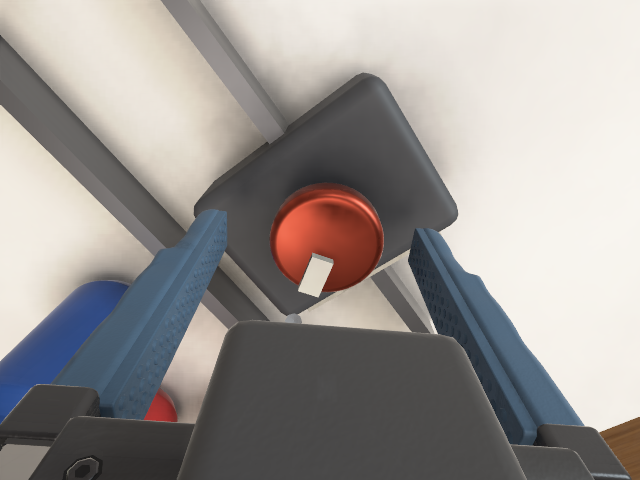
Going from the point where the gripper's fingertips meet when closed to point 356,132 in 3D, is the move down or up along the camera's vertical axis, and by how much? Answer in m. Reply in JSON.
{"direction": "up", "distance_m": 0.050}

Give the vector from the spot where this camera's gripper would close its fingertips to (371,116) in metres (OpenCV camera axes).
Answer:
(0.024, -0.056, 0.011)

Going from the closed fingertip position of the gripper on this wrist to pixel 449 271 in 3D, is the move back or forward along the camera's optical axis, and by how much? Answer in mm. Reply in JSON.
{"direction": "back", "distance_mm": 37}

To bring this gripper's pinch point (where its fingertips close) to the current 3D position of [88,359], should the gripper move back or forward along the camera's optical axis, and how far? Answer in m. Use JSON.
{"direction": "back", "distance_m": 0.087}

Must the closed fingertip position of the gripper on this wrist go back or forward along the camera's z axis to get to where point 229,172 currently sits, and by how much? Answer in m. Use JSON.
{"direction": "forward", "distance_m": 0.051}

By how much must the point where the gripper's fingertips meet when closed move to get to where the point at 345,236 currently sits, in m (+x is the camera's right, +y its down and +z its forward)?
(0.011, 0.000, 0.000)

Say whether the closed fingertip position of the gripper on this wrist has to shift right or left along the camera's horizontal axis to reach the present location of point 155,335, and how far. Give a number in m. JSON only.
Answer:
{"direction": "left", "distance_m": 0.040}

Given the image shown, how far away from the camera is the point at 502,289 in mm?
280

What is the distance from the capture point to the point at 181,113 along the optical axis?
0.745ft

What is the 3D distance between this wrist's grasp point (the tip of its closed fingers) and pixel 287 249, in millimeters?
16

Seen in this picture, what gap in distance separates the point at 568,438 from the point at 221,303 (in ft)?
0.686

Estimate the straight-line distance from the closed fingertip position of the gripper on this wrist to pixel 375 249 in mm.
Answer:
26

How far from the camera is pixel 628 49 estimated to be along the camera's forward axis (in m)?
0.212

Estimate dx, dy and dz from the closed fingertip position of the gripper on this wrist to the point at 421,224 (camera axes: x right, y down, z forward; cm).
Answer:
(5.4, -0.7, 3.5)

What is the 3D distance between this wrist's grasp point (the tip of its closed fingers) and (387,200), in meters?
0.049

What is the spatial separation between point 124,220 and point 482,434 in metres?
0.230

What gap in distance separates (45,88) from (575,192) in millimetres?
326

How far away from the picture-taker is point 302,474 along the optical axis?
3.2 cm

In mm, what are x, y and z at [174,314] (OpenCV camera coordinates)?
(-40, 20, 105)

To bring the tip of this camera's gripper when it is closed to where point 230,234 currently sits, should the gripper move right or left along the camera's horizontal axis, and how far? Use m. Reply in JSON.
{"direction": "left", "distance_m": 0.048}
